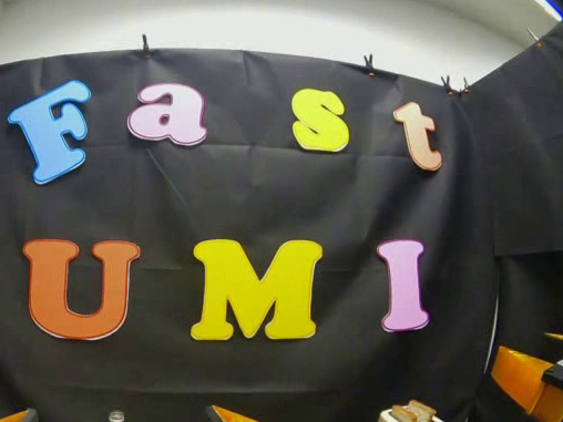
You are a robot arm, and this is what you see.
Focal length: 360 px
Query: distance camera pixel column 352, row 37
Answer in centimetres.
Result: Around 130.6 cm.
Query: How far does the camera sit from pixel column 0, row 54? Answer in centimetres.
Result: Approximately 82.3 cm.
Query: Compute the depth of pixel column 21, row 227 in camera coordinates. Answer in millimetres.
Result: 726 mm or so.
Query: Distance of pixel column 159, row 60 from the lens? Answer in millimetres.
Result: That's 965 mm.
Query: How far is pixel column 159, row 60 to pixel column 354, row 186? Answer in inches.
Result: I get 27.7 in.
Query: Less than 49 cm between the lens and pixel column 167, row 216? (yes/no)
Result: No
